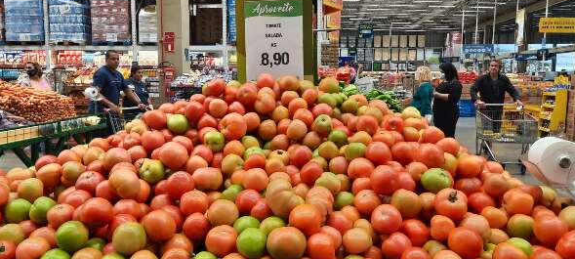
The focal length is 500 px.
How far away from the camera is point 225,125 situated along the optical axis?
2.25m

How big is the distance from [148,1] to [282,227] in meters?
8.66

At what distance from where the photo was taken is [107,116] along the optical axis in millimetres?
6146

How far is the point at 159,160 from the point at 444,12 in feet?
105

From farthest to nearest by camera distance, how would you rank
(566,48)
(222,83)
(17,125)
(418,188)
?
1. (566,48)
2. (17,125)
3. (222,83)
4. (418,188)

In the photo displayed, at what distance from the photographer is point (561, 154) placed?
1.97 metres

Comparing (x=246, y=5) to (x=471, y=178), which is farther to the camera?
(x=246, y=5)

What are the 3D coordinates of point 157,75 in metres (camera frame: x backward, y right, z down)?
(-8.71, -2.29, -0.95)

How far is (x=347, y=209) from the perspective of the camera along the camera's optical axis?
1804 millimetres

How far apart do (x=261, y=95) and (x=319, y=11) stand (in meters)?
6.53

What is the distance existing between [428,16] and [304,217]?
34073mm

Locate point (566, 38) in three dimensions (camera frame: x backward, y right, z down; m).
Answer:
(-29.85, 16.70, -5.43)

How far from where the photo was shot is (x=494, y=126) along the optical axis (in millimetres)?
6958

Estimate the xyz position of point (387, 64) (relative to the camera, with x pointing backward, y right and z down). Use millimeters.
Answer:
(-38335, 7682, -4974)

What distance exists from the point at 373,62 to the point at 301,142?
107 ft

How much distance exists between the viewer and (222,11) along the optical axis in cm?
968

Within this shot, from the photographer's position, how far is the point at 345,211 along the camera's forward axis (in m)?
1.79

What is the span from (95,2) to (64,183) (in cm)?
721

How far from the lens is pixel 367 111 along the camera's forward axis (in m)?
2.46

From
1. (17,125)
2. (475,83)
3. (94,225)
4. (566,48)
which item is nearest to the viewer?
(94,225)

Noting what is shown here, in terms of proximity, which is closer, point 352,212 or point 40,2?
point 352,212

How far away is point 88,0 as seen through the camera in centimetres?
857

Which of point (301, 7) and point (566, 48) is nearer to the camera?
point (301, 7)
